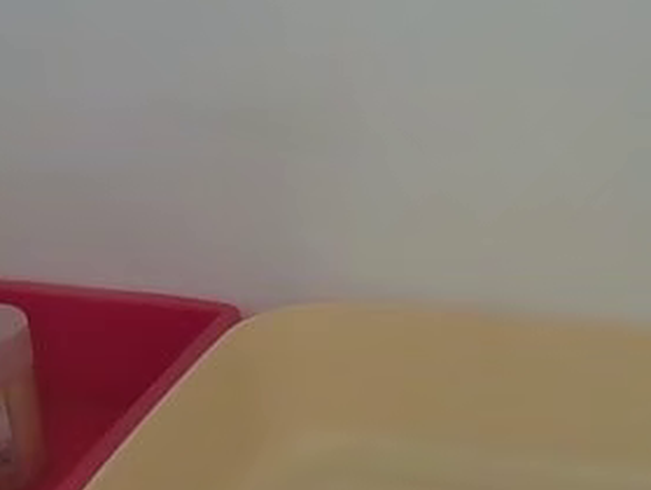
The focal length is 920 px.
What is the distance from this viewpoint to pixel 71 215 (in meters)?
0.495

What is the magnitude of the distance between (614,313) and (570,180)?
0.221 ft

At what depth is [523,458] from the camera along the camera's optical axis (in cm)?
43.8

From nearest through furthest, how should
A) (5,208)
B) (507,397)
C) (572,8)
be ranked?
(572,8) < (507,397) < (5,208)

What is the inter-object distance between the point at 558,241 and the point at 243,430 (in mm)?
170

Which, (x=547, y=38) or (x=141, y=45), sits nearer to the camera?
(x=547, y=38)

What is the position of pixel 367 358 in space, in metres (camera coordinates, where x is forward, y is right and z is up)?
(0.446, 0.021, -0.056)

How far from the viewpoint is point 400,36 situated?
416 mm

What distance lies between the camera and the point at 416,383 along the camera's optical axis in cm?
44.4

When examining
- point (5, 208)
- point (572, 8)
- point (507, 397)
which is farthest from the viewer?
point (5, 208)

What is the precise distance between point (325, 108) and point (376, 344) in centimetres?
11.4

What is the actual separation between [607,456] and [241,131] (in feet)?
0.770

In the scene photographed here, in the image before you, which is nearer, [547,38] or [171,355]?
[547,38]

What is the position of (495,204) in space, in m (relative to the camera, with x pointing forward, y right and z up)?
(0.428, 0.079, 0.018)

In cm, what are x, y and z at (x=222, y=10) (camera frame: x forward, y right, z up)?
(43.6, -4.7, 10.7)

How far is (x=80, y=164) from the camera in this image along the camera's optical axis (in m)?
0.484

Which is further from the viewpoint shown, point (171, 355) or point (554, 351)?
point (171, 355)

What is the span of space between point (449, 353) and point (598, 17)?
0.162 metres

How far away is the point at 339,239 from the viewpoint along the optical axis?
0.455m

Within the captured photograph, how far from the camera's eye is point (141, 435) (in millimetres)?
330

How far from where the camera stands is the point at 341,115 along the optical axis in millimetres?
435

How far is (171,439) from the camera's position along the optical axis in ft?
1.158

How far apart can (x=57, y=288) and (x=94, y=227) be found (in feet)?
0.126
